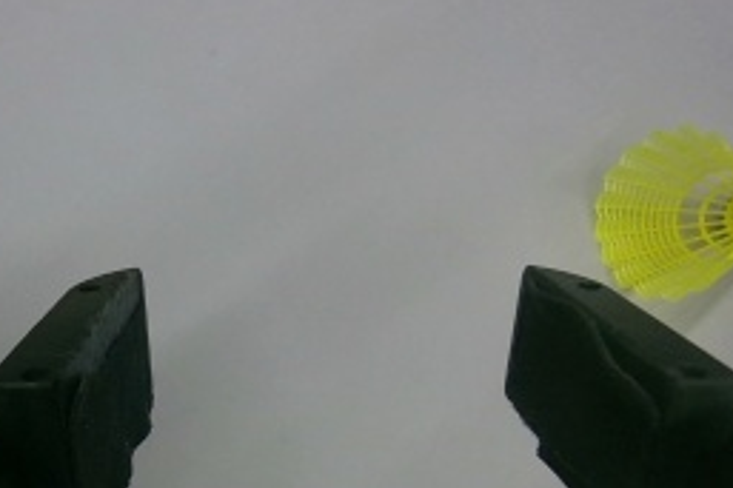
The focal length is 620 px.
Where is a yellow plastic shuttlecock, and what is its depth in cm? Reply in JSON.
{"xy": [688, 209], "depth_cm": 25.8}
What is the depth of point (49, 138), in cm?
25.8
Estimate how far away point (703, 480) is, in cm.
7.5
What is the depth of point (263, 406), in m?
0.240
